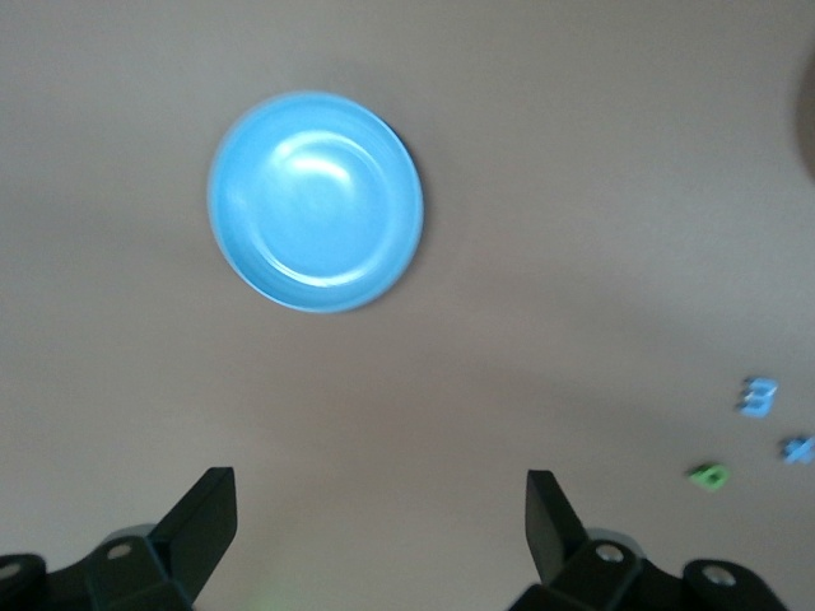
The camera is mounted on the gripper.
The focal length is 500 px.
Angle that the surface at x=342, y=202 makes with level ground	0 deg
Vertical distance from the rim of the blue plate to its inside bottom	0.9in
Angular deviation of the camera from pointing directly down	13 deg
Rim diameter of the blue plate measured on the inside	7.6in
